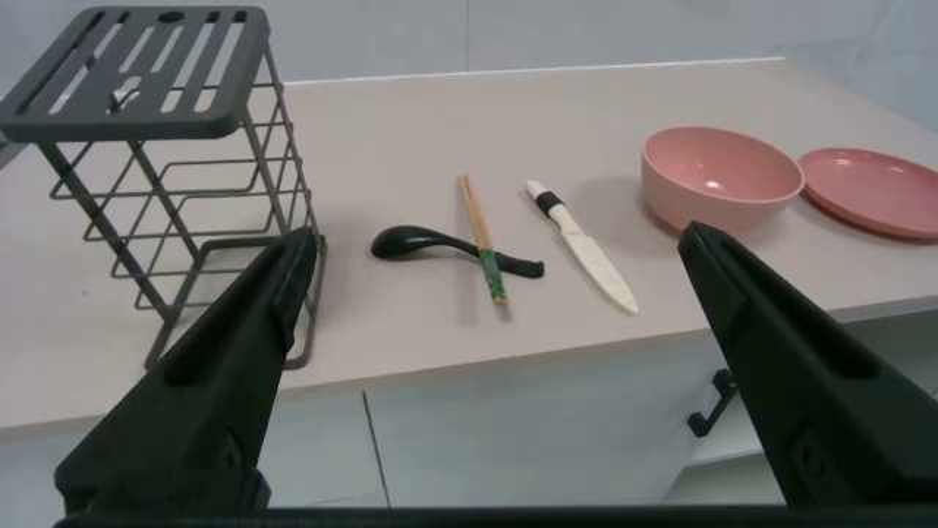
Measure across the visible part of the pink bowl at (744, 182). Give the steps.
Real span ≈ 14.4 cm
Edge pixels: (642, 174), (802, 187)
Span in the image = √((802 - 642)² + (187 - 174)²) = 161 px
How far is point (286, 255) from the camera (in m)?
0.114
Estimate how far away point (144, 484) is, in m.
0.062
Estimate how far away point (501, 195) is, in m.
0.546
